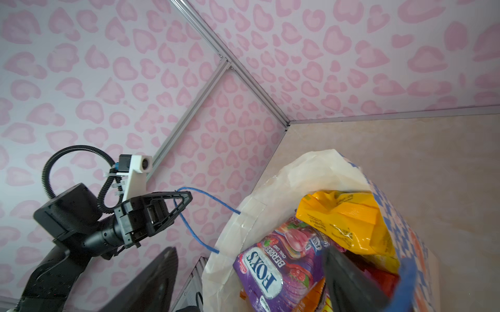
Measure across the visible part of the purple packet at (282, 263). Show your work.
True size ≈ 13.8 cm
Opposite edges: (249, 299), (315, 229)
Apparent size = sqrt((315 - 249)^2 + (299 - 229)^2) = 96 px
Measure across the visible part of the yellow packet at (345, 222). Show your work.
True size ≈ 7.9 cm
Opposite edges: (344, 247), (347, 193)
Apparent size = sqrt((347 - 344)^2 + (247 - 193)^2) = 54 px
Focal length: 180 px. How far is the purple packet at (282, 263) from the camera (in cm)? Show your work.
Distance = focal length * true size / apparent size = 180 * 13.8 / 96 = 25.9 cm
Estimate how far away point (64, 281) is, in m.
0.279
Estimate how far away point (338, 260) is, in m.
0.082
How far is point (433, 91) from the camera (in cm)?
40.7
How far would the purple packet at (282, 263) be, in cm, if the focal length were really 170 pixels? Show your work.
Distance = focal length * true size / apparent size = 170 * 13.8 / 96 = 24.4 cm
